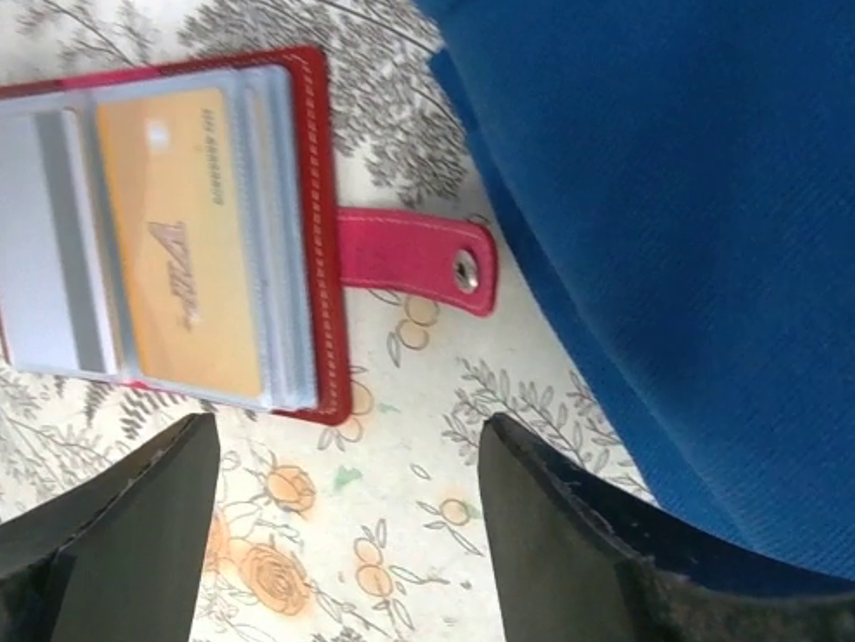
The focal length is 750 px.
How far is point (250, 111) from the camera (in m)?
0.192
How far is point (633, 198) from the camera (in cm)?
13.0
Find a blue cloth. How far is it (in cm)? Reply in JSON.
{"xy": [762, 94], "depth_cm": 11.5}
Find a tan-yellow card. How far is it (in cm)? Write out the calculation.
Position in the image: (165, 134)
Opposite edges: (159, 94), (202, 388)
Span in pixels = √((202 - 159)² + (388 - 94)²) = 297 px
Real span ≈ 8.6 cm
Distance = focal length × real span / span in pixels = 750 × 8.6 / 297 = 21.7 cm
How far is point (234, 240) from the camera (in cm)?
20.4
